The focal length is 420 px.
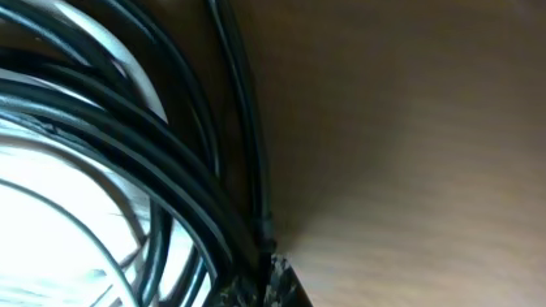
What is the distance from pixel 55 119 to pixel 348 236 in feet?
0.235

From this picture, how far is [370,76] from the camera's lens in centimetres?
9.2

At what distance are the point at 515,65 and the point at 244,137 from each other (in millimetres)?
62

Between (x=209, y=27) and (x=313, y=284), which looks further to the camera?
(x=313, y=284)

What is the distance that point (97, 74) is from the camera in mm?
81

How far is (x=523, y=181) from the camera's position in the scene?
10.8 cm

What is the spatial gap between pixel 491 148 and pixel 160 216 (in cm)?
7.9

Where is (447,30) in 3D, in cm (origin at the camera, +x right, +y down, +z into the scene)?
(3.6, -2.6, 9.1)

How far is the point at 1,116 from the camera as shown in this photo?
0.258 feet

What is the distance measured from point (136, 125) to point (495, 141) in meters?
0.082

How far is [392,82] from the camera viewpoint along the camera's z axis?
0.093 metres

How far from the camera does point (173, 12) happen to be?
81mm

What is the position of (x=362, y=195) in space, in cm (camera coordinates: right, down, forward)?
(2.1, 1.0, 10.2)

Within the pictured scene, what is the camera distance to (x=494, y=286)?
0.119m

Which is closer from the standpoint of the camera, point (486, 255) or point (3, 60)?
point (3, 60)

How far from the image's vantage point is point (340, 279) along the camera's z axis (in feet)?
0.363

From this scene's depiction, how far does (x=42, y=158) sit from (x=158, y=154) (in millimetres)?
26

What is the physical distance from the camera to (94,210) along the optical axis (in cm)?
9.3

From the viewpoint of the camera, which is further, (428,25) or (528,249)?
(528,249)

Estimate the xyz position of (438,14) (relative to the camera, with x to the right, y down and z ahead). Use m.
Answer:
(0.034, -0.029, 0.089)

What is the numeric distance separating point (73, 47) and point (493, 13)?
8.5cm
